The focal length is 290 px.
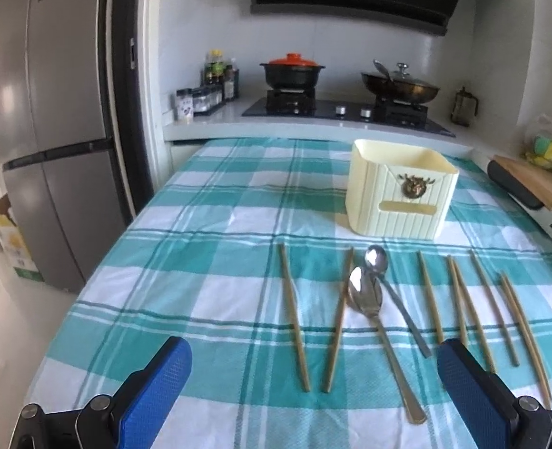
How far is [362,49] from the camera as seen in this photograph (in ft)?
3.84

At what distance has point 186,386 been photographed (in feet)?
0.80

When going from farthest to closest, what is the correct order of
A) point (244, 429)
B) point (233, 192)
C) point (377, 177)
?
1. point (233, 192)
2. point (377, 177)
3. point (244, 429)

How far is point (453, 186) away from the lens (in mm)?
393

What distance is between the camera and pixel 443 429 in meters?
0.19

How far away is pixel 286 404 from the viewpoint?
22.8 centimetres

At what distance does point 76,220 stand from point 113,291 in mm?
945

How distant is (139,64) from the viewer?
0.71 metres

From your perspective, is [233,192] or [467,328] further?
[233,192]

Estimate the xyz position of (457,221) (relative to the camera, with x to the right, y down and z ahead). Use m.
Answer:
(0.349, -0.014, 0.493)

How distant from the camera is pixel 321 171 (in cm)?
67.1

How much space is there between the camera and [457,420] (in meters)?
0.19

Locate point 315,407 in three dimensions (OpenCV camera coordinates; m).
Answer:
(0.032, 0.162, 0.225)

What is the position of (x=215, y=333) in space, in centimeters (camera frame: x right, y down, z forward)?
(-6.9, 11.7, 30.1)

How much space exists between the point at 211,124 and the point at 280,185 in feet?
1.38

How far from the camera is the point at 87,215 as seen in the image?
40.52 inches

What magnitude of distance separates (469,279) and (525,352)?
0.14m

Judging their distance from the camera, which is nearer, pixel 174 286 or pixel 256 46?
pixel 174 286

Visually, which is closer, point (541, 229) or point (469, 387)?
point (469, 387)

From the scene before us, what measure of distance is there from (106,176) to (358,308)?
97.0 cm

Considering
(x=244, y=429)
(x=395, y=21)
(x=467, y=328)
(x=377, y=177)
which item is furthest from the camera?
(x=395, y=21)

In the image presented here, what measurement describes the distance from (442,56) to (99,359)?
64.20 inches

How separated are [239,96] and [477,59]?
1174 mm
